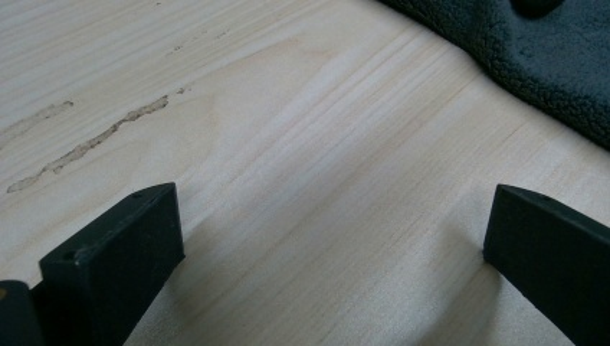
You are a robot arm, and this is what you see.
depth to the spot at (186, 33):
0.14 m
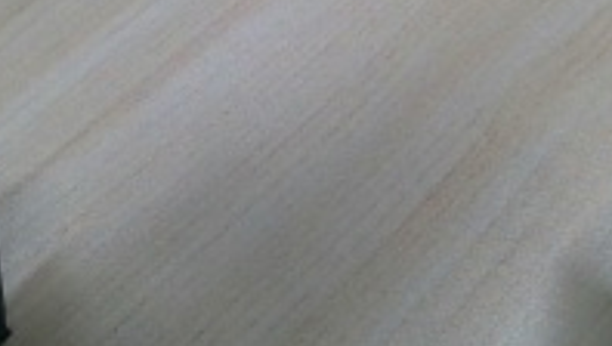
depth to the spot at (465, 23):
0.12 m
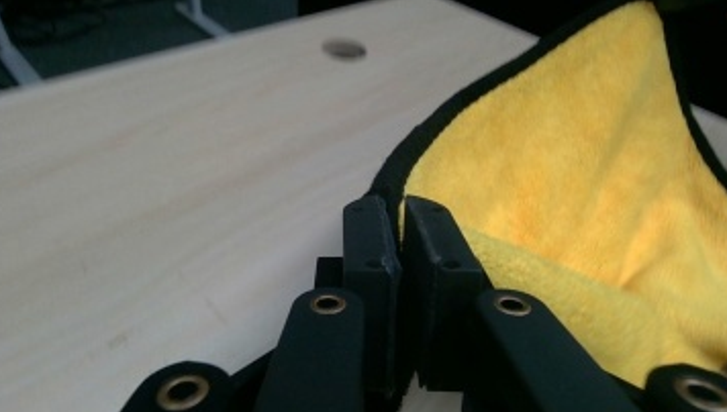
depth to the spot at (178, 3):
2.19 m
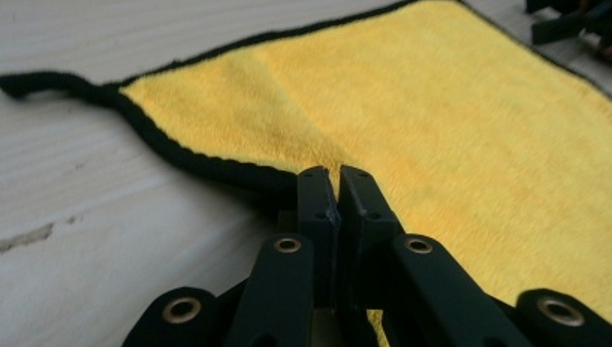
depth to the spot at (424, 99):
0.23 m
